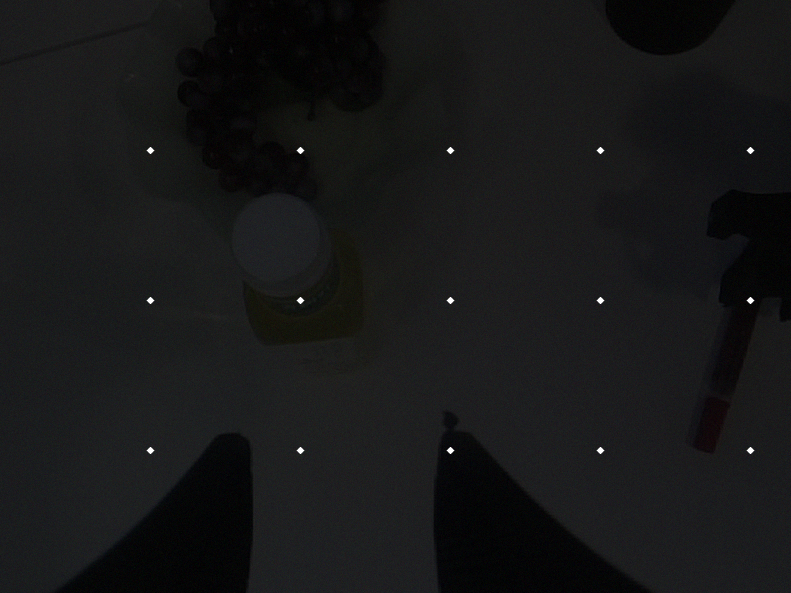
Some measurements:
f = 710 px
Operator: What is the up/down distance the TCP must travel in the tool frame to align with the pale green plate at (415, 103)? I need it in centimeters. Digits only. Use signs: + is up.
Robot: 2
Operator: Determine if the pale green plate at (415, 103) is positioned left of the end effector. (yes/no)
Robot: no
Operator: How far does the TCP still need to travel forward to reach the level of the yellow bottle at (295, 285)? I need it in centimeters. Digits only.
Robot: 17
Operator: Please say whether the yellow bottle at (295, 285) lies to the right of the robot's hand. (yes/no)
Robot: no
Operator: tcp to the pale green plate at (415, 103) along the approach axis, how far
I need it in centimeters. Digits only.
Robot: 39
